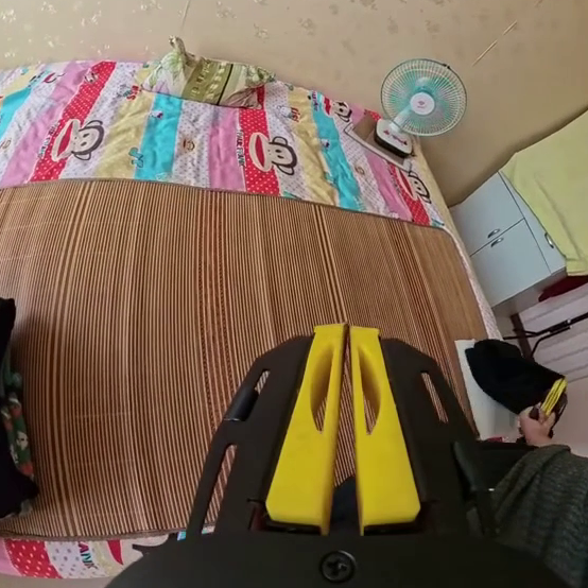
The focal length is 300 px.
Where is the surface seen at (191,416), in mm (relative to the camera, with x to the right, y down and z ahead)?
(-204, 226, 531)

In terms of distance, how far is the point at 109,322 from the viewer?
0.56 m

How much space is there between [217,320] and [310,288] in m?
0.25

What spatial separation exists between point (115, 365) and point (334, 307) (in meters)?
0.53

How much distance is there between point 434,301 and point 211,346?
702 mm

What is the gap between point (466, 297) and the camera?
38.32 inches

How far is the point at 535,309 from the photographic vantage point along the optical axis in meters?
1.81

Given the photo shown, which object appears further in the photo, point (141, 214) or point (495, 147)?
point (495, 147)

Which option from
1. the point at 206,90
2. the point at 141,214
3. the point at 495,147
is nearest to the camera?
the point at 141,214

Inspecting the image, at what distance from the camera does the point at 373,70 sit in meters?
1.18

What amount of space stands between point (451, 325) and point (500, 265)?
126.2 centimetres

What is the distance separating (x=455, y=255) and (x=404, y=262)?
0.30 metres

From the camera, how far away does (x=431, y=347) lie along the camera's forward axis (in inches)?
31.96

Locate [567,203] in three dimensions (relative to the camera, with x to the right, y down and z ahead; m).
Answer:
(1.642, -0.644, 1.304)

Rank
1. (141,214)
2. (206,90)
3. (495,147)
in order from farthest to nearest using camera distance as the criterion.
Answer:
(495,147), (206,90), (141,214)

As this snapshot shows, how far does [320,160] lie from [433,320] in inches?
27.14

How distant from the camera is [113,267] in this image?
0.61 metres

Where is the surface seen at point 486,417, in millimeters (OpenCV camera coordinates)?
(588, 376, 737)

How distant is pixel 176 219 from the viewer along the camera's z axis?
0.73m

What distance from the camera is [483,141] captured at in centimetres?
156.3

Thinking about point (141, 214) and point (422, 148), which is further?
point (422, 148)

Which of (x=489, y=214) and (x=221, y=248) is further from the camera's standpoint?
(x=489, y=214)

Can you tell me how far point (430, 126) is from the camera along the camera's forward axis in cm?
111.8
